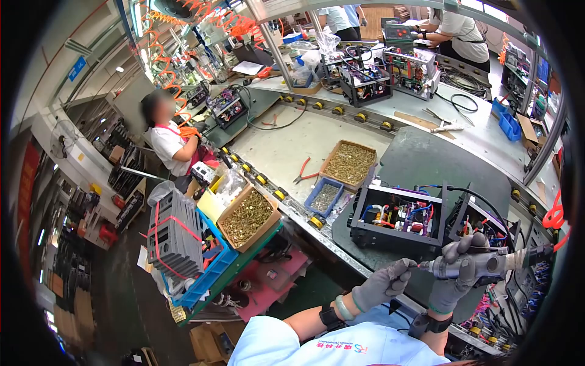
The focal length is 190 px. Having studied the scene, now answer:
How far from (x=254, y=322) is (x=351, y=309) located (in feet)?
0.658

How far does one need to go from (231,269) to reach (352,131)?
838mm

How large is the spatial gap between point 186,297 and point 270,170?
71.9 centimetres

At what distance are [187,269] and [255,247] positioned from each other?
0.267 metres

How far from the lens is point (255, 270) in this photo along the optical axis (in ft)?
2.843

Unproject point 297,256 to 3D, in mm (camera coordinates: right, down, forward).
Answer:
(39, 429, 969)

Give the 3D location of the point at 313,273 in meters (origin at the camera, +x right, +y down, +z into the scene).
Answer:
(0.170, 0.697, 1.234)

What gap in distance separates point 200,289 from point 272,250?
420 millimetres

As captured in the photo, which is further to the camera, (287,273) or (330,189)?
(287,273)

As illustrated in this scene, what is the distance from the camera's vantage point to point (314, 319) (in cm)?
32.0

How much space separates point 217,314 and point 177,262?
528mm

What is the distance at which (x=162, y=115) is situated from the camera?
106.2 cm

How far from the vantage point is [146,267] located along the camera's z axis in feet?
2.219

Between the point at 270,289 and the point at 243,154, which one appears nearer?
the point at 270,289

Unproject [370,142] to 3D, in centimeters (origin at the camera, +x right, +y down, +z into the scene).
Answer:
(37.8, -16.8, 81.0)

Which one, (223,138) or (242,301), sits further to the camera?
(223,138)

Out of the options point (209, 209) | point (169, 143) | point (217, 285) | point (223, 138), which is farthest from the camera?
point (223, 138)

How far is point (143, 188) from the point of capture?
301.5cm

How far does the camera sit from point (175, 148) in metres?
1.038

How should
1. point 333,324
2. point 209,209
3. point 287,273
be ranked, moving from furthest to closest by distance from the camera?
point 287,273 → point 209,209 → point 333,324

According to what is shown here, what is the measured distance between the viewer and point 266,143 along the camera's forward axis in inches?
42.91

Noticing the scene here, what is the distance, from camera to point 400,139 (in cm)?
65.9

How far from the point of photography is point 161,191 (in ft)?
2.360
